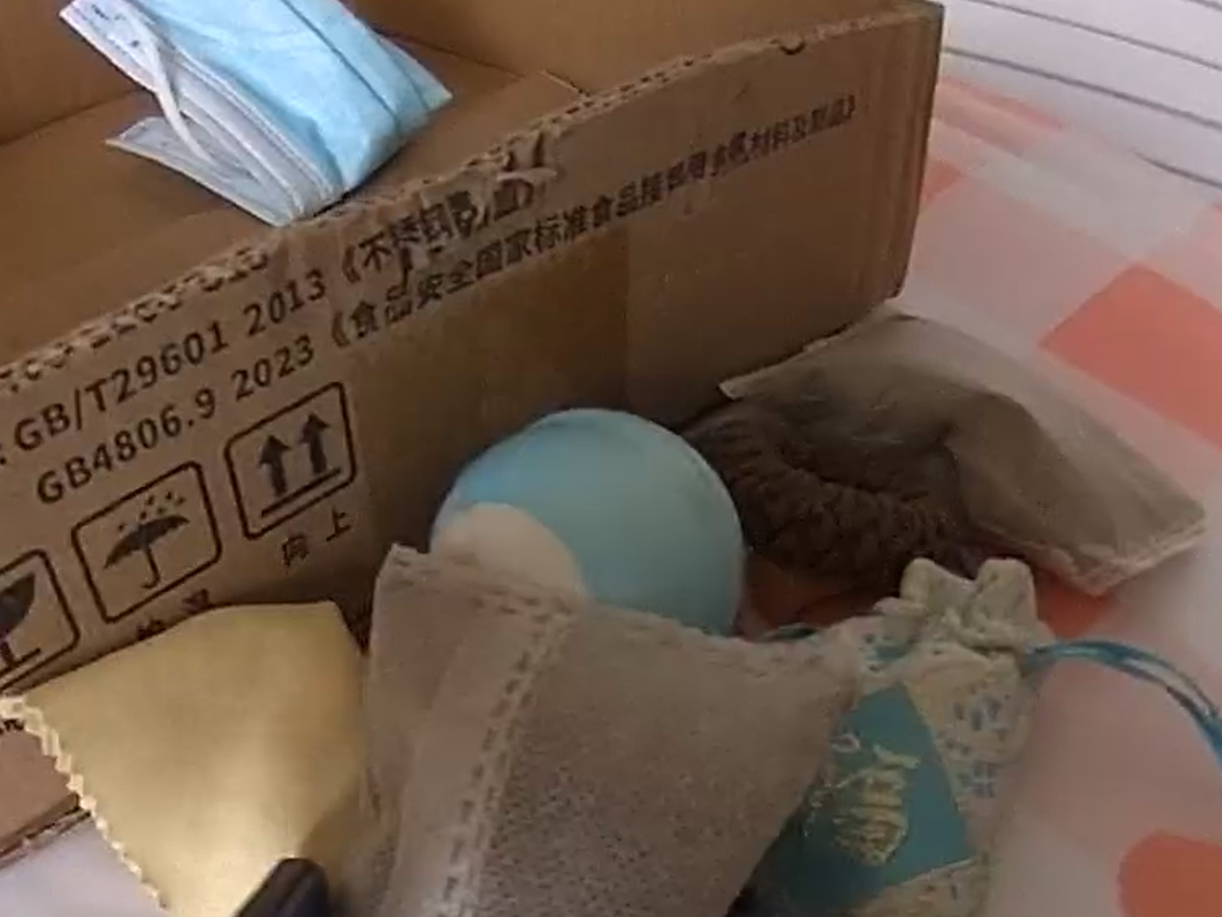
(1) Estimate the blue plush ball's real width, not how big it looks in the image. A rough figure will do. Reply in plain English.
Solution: Side to side, the width of the blue plush ball is about 4 cm.
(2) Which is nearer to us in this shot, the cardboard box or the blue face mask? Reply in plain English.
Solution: Looking at the cardboard box and the blue face mask, the camera sits closer to the cardboard box.
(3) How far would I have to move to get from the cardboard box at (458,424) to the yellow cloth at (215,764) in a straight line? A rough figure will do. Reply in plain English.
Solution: Measured point to point, the cardboard box and the yellow cloth are 7 cm apart.
